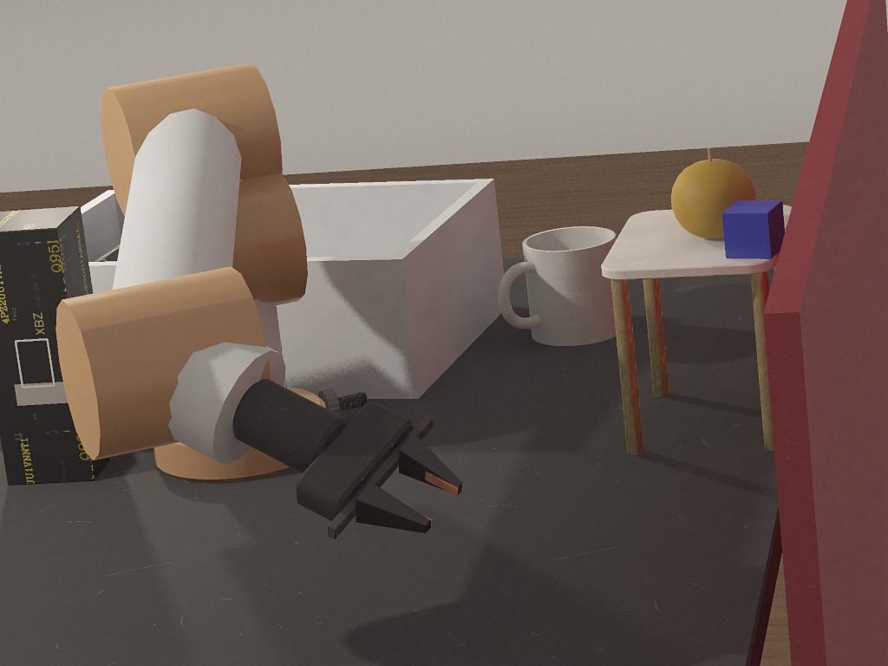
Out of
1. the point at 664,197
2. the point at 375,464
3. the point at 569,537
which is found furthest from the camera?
the point at 664,197

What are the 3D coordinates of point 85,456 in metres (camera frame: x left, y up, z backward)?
(0.282, -0.097, -2.300)

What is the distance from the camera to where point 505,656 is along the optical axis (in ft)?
6.16

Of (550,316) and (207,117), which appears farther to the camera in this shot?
(550,316)

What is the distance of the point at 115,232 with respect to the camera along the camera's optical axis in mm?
2731

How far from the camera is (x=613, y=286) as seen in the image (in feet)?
7.19

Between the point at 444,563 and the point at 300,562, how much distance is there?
0.352ft

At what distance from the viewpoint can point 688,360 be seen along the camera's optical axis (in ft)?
8.01

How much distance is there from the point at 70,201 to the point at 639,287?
4699 millimetres

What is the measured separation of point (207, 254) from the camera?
201.3 cm

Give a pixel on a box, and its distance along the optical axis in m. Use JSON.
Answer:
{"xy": [30, 348], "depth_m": 2.280}

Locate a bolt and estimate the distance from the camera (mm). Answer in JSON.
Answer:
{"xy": [342, 401], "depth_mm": 2377}

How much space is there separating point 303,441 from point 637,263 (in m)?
0.42

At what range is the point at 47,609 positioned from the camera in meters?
2.05

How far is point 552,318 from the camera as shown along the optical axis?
2516 millimetres

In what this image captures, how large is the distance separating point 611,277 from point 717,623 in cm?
37.1

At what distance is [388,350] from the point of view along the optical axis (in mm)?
2416

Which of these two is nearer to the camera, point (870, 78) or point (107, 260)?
point (870, 78)

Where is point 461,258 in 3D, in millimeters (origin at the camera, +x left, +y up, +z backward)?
(-15, 64, -2532)
